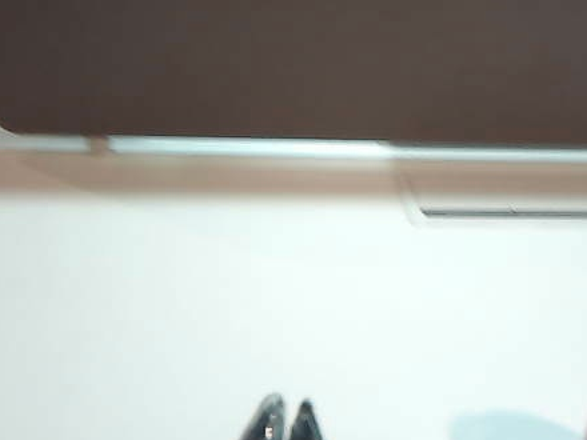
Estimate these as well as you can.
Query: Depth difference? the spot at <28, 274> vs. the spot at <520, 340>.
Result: Approximately 69 millimetres.
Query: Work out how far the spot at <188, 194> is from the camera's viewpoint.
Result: Approximately 575 millimetres.
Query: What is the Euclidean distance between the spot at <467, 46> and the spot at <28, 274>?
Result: Approximately 442 millimetres.
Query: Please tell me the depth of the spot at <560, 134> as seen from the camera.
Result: Approximately 643 millimetres.
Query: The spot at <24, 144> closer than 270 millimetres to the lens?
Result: No.
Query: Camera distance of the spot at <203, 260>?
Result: Approximately 474 millimetres.
